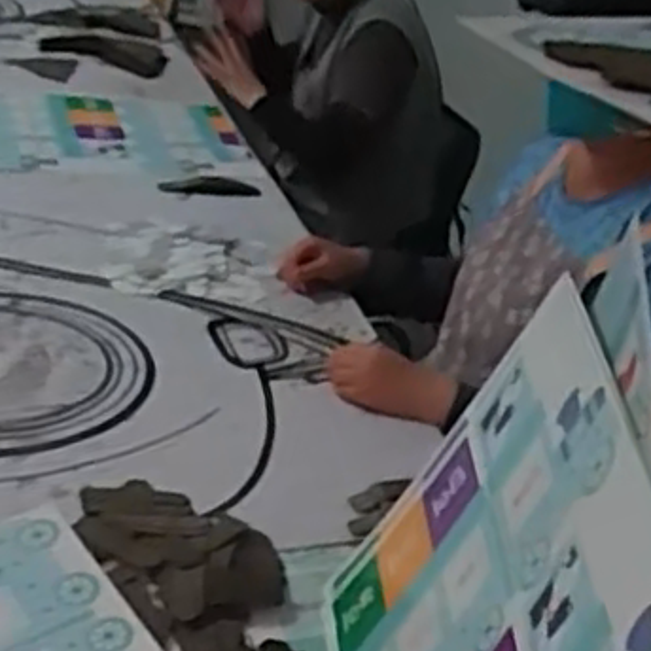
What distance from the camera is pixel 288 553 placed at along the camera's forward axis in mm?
1144

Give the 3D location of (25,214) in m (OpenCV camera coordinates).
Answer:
(-0.443, -0.161, 1.819)

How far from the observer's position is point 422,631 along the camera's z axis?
2.939 ft

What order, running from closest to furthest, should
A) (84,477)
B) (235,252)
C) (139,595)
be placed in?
(139,595)
(84,477)
(235,252)

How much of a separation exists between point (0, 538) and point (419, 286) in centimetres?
88.9

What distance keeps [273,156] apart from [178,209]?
579 mm

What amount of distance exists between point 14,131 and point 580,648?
5.700 feet

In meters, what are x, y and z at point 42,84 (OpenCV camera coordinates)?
(-0.539, -0.456, 2.371)

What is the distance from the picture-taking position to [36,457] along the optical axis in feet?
4.052

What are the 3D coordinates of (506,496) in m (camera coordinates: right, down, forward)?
(0.133, 0.126, 0.863)

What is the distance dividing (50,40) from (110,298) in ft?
3.968

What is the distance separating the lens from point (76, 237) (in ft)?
5.818

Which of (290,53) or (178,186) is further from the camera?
(290,53)

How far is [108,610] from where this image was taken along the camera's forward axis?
3.261 feet

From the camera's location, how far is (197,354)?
148.0 cm

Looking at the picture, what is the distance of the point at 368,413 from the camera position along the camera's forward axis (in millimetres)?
1380

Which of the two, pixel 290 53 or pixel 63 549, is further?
pixel 290 53

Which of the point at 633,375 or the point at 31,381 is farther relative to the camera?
the point at 31,381

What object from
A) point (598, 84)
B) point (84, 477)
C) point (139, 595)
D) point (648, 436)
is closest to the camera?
point (598, 84)

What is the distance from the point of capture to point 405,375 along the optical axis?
140.4cm

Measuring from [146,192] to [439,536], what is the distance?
3.650ft

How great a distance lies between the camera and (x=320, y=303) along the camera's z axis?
65.75 inches

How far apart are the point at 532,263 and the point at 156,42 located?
145.9 cm
